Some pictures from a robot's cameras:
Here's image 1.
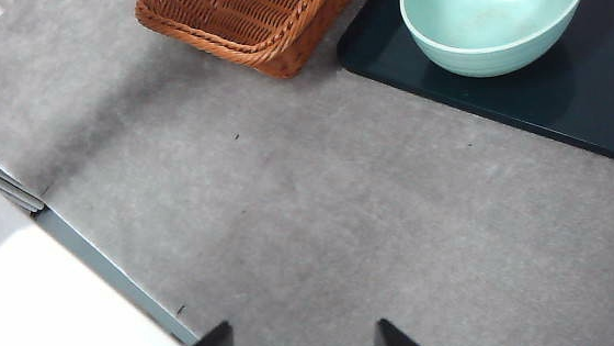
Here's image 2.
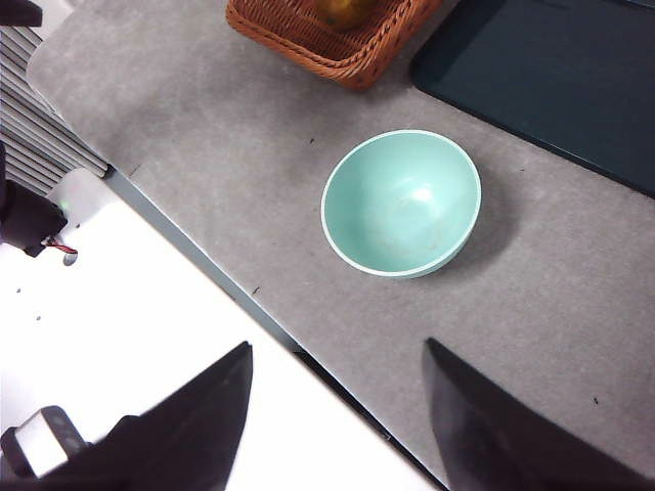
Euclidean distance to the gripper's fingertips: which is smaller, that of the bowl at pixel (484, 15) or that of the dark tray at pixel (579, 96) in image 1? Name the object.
the dark tray
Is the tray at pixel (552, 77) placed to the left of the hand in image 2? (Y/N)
N
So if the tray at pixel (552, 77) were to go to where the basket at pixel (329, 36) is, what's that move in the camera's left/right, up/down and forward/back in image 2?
191 mm left / 76 mm up / 91 mm forward
